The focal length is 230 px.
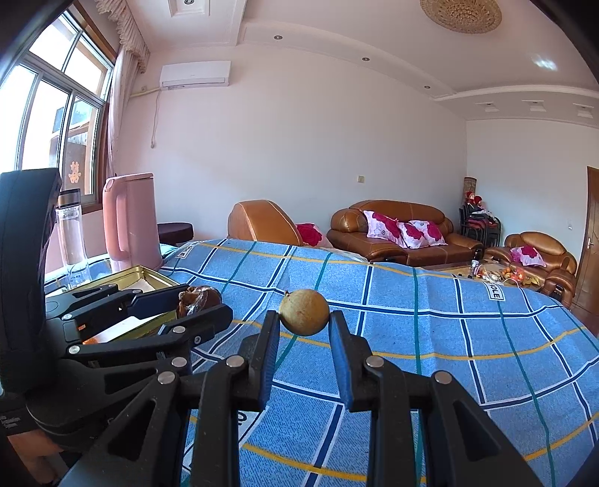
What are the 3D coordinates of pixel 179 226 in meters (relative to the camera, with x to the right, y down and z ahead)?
(-1.168, -0.297, 1.959)

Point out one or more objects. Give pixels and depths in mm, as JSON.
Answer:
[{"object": "small round yellow-tan fruit", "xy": [304, 311], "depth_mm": 114}]

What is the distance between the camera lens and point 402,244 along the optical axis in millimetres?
2285

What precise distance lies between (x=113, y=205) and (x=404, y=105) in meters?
3.737

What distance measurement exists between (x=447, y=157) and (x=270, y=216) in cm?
359.3

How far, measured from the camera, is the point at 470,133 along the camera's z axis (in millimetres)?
3087

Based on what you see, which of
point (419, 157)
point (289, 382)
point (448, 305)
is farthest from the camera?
point (419, 157)

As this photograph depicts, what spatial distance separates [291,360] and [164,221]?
100.36 inches

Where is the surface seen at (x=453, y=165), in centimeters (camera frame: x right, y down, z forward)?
(275.0, -167.8, 325.8)

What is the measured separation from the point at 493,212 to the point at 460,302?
4.206 m

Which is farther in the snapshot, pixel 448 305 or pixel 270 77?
pixel 270 77

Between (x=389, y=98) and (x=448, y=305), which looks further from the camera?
(x=389, y=98)

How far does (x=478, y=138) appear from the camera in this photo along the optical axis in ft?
9.687

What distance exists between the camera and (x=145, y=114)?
1736 millimetres

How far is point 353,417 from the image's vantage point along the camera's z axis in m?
0.164

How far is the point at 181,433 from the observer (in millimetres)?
49

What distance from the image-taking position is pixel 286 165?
2.475 meters

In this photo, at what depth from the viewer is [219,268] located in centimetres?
42.2
